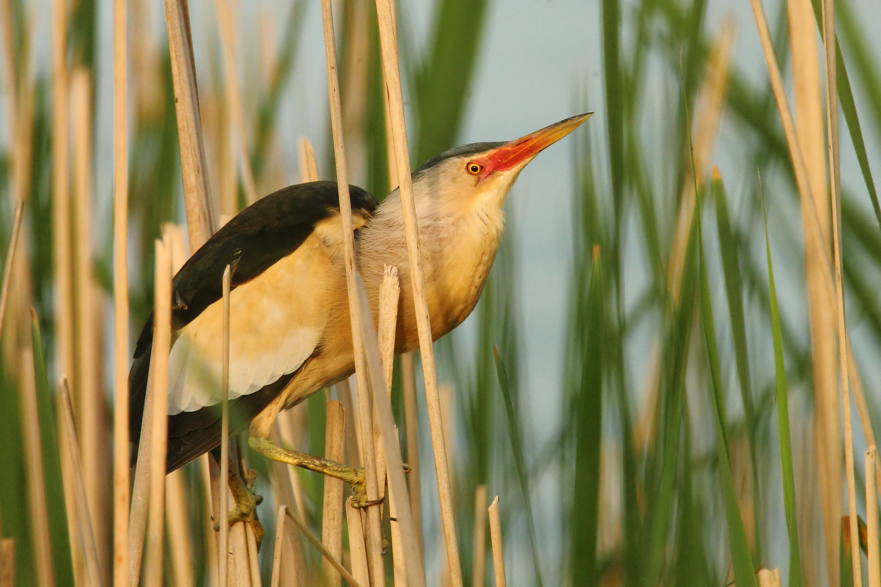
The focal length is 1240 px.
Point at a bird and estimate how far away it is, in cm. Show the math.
Pixel: (315, 295)
Endpoints: (132, 436), (590, 113)
Size in the image = √((590 − 132)² + (436 − 113)²) = 560 px
Physical size ≈ 28.0 cm
Depth = focal length × physical size ÷ size in the image = 1240 × 28.0 ÷ 560 = 62.0 cm
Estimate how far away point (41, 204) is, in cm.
64.6
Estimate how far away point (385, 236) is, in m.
0.619
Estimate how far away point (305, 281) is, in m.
0.618
